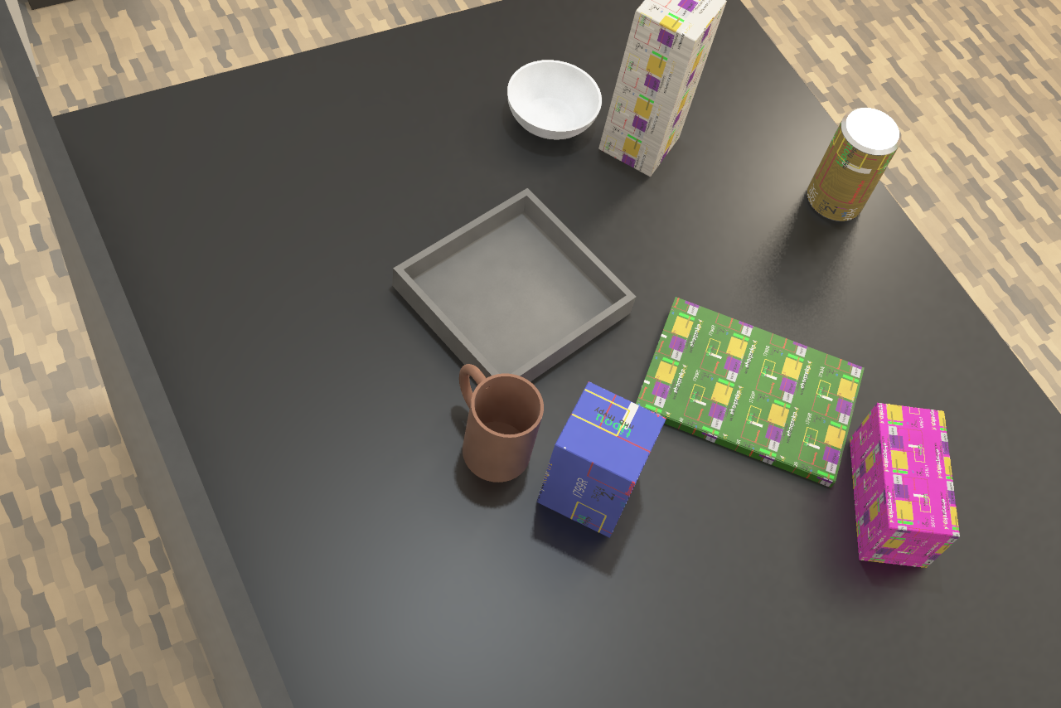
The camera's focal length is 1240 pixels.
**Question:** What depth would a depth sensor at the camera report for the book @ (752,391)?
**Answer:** 1.25 m, roughly.

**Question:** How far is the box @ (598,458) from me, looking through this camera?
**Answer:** About 1.07 m.

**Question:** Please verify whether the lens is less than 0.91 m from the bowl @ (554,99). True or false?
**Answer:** False.

